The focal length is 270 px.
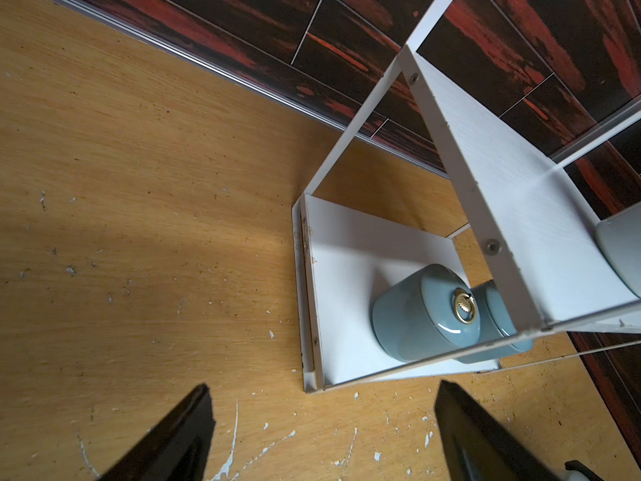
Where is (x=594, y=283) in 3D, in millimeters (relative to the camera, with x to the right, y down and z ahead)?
(175, 26, 171)

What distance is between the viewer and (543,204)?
195 mm

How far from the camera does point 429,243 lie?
420mm

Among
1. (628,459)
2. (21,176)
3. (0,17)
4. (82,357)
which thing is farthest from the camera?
(628,459)

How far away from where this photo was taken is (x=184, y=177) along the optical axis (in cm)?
29.1

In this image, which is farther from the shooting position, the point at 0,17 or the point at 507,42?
the point at 507,42

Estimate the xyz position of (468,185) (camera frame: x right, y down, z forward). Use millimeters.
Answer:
(77, -27, 141)

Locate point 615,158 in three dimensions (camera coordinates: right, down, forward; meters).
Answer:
(0.688, -0.181, 0.627)

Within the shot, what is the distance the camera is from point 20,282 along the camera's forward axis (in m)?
0.184

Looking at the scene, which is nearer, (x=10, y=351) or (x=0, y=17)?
(x=10, y=351)

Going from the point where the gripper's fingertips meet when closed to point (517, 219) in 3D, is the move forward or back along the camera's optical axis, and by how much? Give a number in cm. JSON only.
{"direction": "forward", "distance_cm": 5.1}

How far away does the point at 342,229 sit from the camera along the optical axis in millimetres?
328

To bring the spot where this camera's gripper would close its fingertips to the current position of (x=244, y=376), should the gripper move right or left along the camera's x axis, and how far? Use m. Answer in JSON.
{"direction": "left", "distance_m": 0.065}

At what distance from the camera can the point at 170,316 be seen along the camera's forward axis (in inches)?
8.75

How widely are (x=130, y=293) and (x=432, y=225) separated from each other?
488mm

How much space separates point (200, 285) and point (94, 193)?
0.118m

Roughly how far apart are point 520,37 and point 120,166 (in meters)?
0.593

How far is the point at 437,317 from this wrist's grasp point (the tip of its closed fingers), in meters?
0.158

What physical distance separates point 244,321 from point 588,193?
0.856 m

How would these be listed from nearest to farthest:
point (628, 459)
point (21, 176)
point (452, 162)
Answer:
point (452, 162)
point (21, 176)
point (628, 459)

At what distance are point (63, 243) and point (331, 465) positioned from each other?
0.911ft

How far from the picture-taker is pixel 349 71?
18.06 inches

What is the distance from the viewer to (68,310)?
0.626ft

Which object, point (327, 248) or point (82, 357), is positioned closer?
point (82, 357)

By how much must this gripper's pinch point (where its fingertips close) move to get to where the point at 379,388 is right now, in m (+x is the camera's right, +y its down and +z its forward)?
(0.065, 0.101, 0.201)

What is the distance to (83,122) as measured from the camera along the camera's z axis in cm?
26.2

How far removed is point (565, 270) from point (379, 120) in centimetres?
46.9
